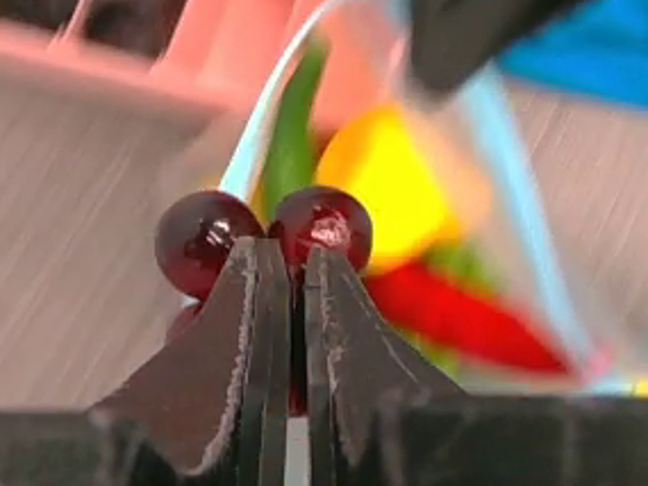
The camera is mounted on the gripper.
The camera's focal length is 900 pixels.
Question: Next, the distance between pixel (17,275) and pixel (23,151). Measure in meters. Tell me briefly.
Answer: Going straight from pixel (17,275) to pixel (23,151) covers 0.077 m.

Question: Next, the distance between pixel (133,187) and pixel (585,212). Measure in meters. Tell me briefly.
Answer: Going straight from pixel (133,187) to pixel (585,212) covers 0.263 m.

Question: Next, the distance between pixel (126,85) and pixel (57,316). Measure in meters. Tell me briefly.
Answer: Going straight from pixel (126,85) to pixel (57,316) covers 0.138 m.

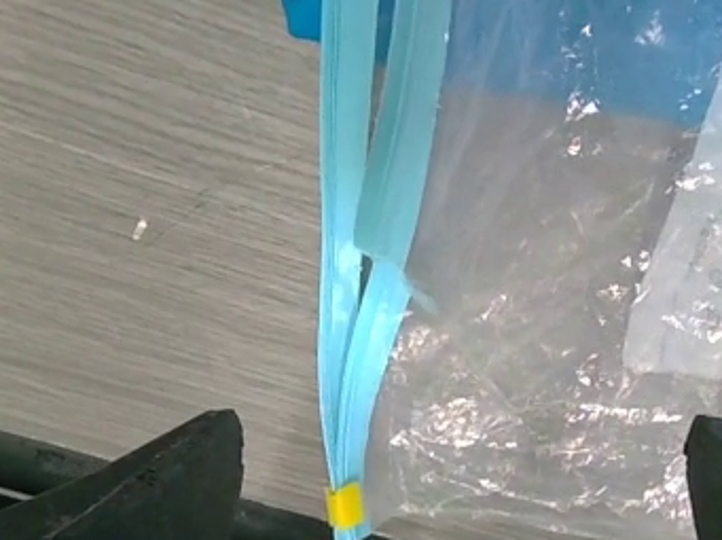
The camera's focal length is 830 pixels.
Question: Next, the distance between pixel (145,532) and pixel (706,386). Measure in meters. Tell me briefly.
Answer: Going straight from pixel (145,532) to pixel (706,386) covers 0.222 m.

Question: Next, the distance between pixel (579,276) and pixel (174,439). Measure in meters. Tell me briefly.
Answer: Going straight from pixel (579,276) to pixel (174,439) covers 0.169 m.

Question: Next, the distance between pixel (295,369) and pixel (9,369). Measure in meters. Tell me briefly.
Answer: Going straight from pixel (295,369) to pixel (9,369) covers 0.101 m.

